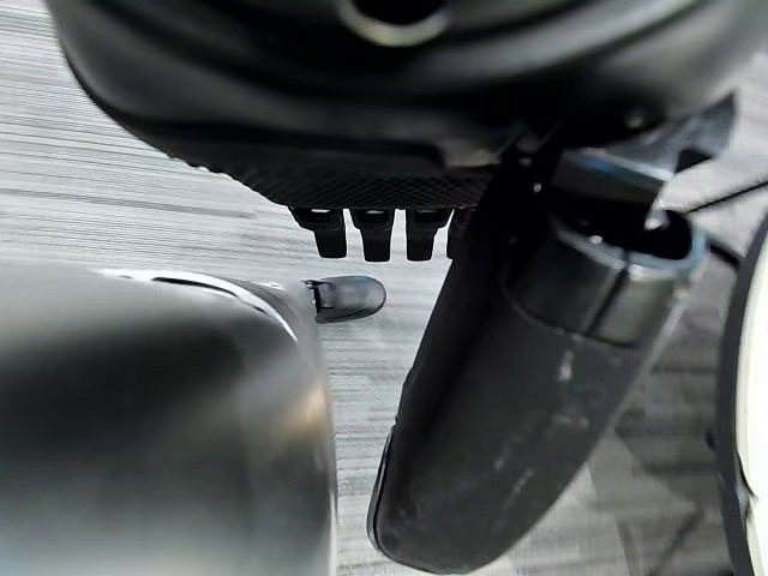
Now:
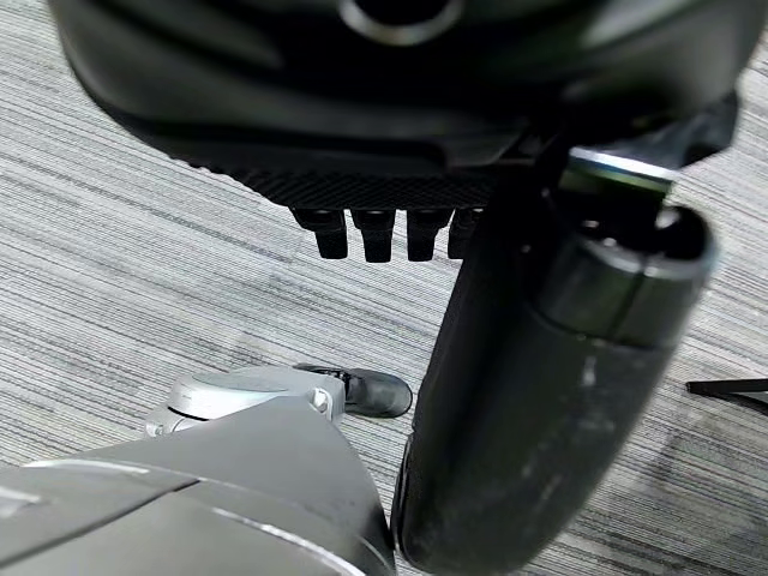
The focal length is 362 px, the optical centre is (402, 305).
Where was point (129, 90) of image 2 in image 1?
on the gripper
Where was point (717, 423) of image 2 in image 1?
hidden
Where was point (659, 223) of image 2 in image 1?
on the gripper
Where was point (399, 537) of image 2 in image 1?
on the gripper
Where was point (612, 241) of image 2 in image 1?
on the gripper
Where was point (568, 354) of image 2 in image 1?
on the gripper
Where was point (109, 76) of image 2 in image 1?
on the gripper
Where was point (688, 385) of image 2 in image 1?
hidden
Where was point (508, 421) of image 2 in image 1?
on the gripper
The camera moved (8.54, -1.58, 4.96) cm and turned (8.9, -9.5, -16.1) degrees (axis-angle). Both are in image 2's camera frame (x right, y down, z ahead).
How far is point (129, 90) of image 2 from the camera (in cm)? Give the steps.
In image 1: it moves with the camera, so can't triangulate
Depth: about 4.7 cm
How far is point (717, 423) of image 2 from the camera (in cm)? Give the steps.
In image 1: hidden, so can't triangulate
Depth: about 60.6 cm
